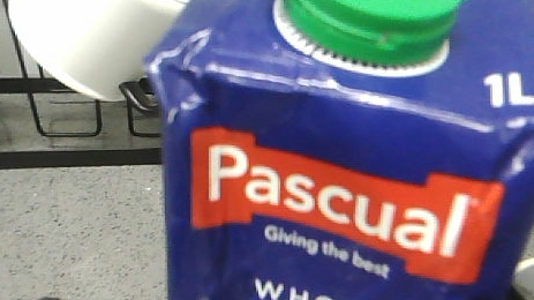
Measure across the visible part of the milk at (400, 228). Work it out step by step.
Physical size: about 5.2 cm
Opposite edges: (166, 228), (531, 228)
Apparent size = 531 - 166 = 365 px
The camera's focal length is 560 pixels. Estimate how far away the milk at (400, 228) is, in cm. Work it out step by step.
Depth = focal length * physical size / apparent size = 560 * 5.2 / 365 = 8.0 cm
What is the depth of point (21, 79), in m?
0.473
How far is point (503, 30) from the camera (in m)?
0.084
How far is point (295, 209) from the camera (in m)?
0.081
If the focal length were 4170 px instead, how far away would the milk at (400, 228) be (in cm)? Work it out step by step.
Depth = focal length * physical size / apparent size = 4170 * 5.2 / 365 = 59.4 cm
